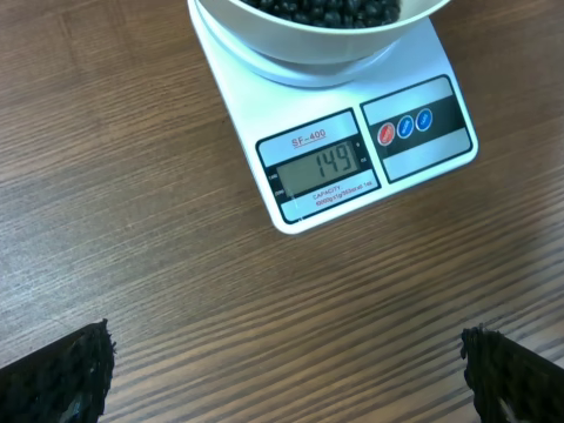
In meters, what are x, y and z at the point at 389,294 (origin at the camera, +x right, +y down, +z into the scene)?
(0.072, 0.056, 0.254)

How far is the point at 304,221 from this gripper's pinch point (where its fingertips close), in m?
0.146

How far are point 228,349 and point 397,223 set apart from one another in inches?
5.47

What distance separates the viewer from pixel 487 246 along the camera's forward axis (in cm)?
26.4

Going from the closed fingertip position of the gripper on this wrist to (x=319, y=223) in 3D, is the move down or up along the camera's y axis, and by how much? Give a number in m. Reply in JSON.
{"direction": "up", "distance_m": 0.026}

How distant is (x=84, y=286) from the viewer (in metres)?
0.237

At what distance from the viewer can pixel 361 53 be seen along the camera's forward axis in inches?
7.41

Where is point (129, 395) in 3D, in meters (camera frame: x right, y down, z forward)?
(-0.092, 0.111, 0.232)

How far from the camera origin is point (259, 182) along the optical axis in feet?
0.770

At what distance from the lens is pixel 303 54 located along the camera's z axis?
189mm

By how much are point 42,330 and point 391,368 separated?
0.218 m

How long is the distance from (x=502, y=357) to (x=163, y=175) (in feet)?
0.707

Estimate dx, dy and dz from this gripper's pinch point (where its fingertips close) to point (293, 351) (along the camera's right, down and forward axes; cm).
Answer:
(0.4, 5.6, 14.9)

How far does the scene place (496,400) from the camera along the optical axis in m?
0.084

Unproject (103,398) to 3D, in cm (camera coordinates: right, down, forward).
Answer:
(-4.4, 4.6, 9.5)

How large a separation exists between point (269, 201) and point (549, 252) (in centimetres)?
20.8

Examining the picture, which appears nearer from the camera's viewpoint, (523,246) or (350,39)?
(350,39)

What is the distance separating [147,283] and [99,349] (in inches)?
6.09

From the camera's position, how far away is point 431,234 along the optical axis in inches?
10.29

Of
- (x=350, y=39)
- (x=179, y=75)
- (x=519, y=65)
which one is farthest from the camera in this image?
(x=519, y=65)

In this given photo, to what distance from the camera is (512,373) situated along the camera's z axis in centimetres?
7.8

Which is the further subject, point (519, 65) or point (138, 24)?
point (519, 65)

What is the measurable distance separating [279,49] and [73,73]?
14.7 centimetres

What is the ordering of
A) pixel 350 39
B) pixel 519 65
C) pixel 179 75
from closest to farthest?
1. pixel 350 39
2. pixel 179 75
3. pixel 519 65

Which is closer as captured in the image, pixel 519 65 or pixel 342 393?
pixel 342 393

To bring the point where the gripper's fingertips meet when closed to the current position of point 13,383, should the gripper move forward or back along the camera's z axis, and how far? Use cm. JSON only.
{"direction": "back", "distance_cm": 2.9}

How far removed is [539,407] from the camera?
0.229ft
